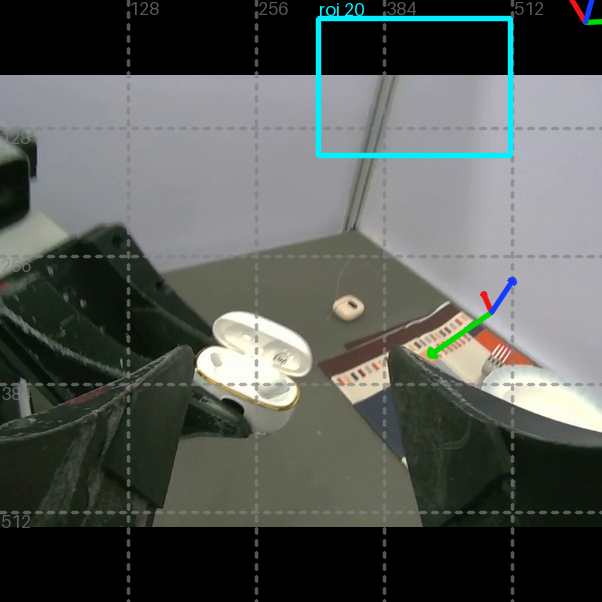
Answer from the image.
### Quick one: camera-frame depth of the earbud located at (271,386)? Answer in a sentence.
The camera sees the earbud located at (271,386) at a depth of 6.7 inches.

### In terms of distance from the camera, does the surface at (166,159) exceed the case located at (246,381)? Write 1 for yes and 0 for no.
1

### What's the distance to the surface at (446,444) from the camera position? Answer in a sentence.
As far as I can tell, the surface at (446,444) is 3.8 inches from the camera.

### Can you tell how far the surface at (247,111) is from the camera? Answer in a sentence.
In camera coordinates, the surface at (247,111) has a depth of 24.9 inches.

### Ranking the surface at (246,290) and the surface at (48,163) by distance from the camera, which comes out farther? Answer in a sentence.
Checking the surface at (246,290) against the surface at (48,163), the farther from the camera turns out to be the surface at (246,290).

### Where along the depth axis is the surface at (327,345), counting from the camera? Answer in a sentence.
The distance from the camera to the surface at (327,345) is 23.1 inches.

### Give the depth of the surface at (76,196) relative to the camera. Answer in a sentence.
The distance from the camera to the surface at (76,196) comes out to 22.1 inches.

